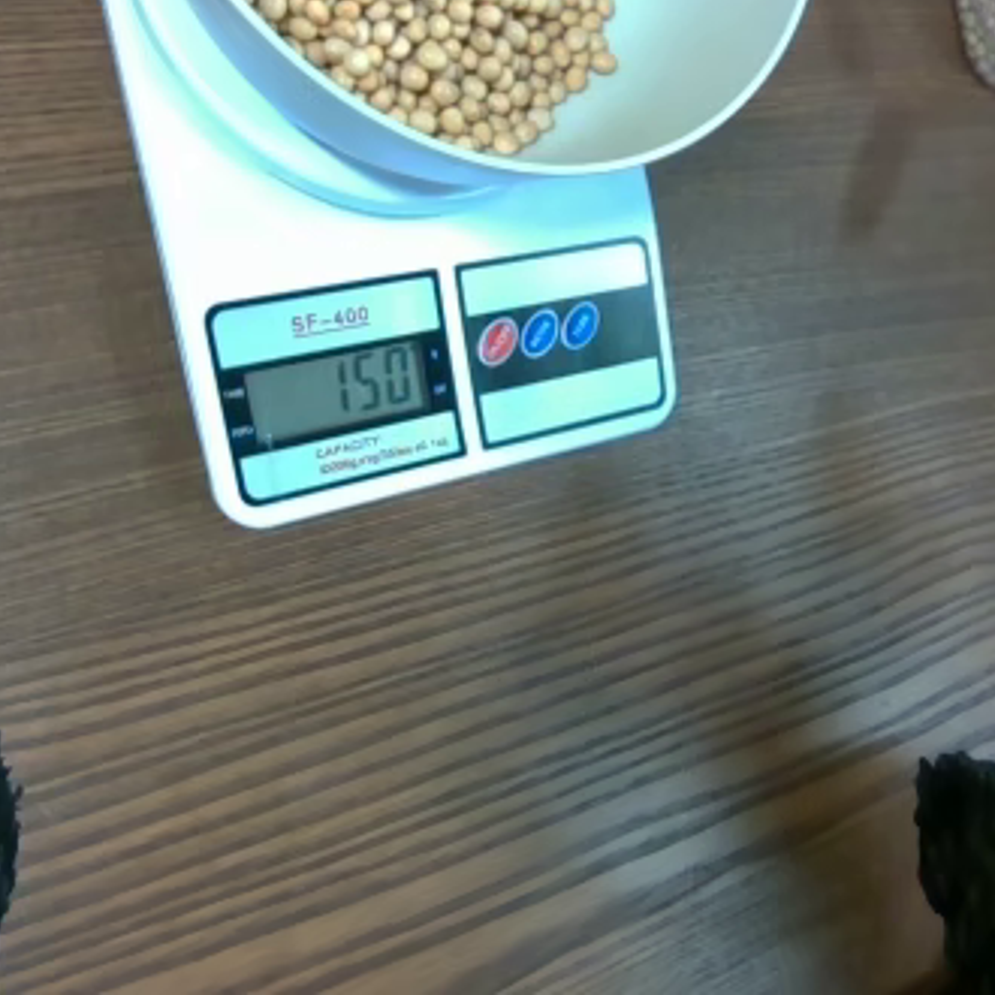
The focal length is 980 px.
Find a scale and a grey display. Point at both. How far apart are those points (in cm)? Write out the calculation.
Scale: at (423, 321), depth ≈ 28.3 cm
Grey display: at (351, 390), depth ≈ 27.6 cm
Gap across the image ≈ 2.8 cm
Depth gap = 28.3 − 27.6 = 0.7 cm
Distance = √(gap across the image² + depth gap²) = √(2.8² + 0.7²) = 2.9 cm
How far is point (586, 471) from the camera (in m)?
0.327
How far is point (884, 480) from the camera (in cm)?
38.0
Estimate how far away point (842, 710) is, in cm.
37.0
